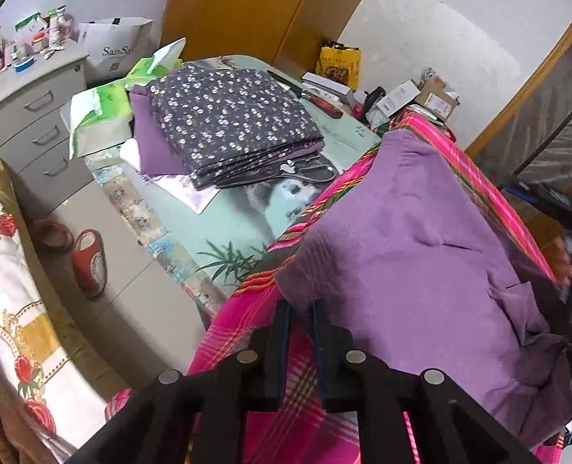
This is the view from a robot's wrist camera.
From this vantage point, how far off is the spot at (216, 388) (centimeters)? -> 6.3 cm or so.
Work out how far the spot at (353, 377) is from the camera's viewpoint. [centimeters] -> Its depth is about 7.0 cm.
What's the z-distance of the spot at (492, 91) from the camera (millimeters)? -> Its depth is about 830 mm.
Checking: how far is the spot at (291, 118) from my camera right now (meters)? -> It's roughly 0.381 m from the lens.
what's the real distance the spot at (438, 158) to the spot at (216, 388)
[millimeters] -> Close to 338 mm.
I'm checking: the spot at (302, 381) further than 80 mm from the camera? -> yes
